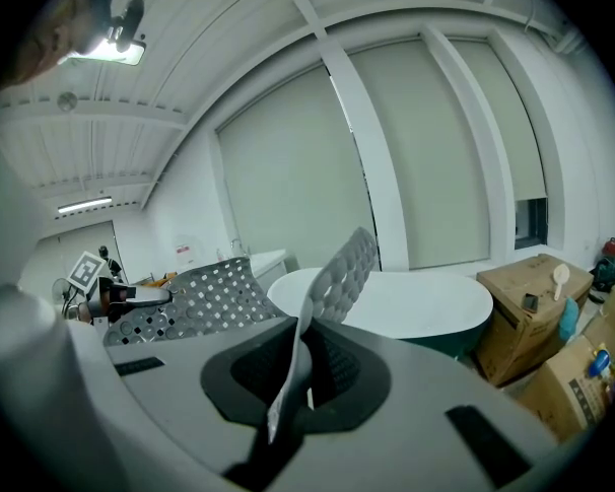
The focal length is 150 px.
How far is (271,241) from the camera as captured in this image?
65.10 inches

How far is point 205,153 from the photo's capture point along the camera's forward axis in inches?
61.47

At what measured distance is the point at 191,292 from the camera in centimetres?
23.7

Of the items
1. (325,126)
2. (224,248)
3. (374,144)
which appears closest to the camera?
(374,144)

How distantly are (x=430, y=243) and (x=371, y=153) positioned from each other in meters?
0.843

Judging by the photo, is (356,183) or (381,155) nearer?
(381,155)

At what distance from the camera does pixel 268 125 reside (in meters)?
1.316

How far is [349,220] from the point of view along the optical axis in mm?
1271

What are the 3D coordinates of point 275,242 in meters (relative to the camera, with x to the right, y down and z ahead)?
(-0.346, -0.033, 1.632)

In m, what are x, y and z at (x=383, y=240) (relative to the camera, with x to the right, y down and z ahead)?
(0.558, -0.037, 1.066)

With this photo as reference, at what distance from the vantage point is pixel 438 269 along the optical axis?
103.6 cm

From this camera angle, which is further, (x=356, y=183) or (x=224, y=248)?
(x=224, y=248)

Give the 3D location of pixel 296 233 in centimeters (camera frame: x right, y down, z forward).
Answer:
(-10.5, -12.1, 150.2)

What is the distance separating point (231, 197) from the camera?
5.689 feet

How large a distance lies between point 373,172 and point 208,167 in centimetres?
187.2

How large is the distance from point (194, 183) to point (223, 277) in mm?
2258

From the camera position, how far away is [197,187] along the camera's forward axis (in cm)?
175.7

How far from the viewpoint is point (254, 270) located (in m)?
1.049

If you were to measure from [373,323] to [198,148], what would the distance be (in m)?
2.696

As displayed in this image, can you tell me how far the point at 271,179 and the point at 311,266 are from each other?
0.978 metres

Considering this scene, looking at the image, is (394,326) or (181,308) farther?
(394,326)

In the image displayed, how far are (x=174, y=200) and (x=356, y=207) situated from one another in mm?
2951

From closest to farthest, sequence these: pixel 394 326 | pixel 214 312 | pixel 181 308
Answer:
1. pixel 181 308
2. pixel 214 312
3. pixel 394 326
